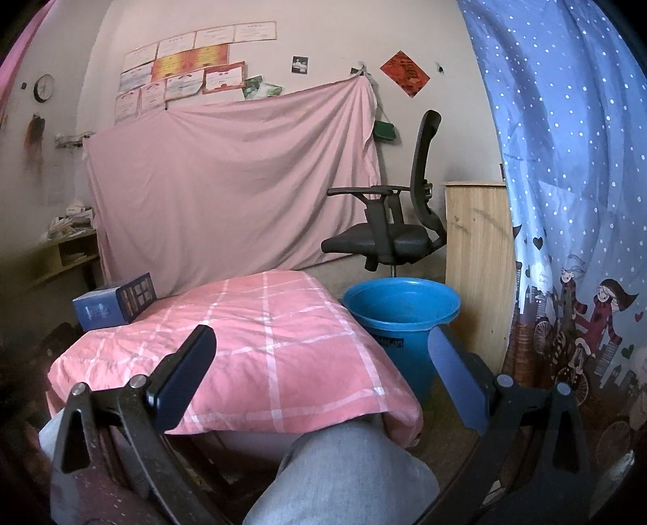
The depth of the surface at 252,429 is 19.9 centimetres.
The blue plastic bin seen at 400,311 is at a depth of 62.6 centimetres.
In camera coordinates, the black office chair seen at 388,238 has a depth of 82.3 centimetres.
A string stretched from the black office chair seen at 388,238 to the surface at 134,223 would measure 138.0 centimetres.
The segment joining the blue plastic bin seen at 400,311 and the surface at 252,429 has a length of 51.4 centimetres.
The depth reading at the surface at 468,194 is 71.6 centimetres.
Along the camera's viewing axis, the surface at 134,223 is 117.1 centimetres out.
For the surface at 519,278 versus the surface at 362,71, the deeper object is the surface at 362,71.
